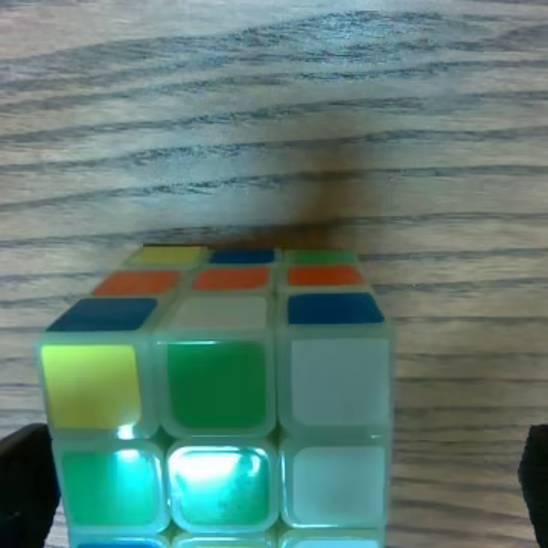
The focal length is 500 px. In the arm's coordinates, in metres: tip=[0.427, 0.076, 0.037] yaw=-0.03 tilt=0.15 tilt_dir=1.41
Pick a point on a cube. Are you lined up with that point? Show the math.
Cube: at (223, 471)
Where the gripper would land: (283, 453)
Error right in the picture ≈ -0.010 m
Error up in the picture ≈ 0.005 m (as if seen from straight overhead; perspective puts the point's pixel below the landing spot)
Picture right, in the arm's axes = (cos(yaw), sin(yaw)) = (cos(-0.03), sin(-0.03)) = (1.000, -0.030)
Picture up, in the arm's axes = (-sin(yaw), cos(yaw)) = (0.030, 1.000)
Move = error right · picture right + error up · picture up = -0.010 · (1.000, -0.030) + 0.005 · (0.030, 1.000) = (-0.010, 0.005) m
New position = tip + move = (0.427, 0.076) + (-0.010, 0.005) = (0.417, 0.081) m
Distance to move = √((-0.010)² + 0.005²) = 0.011 m
Lined up (within 0.02 m)? 0.011 < 0.02, so yes
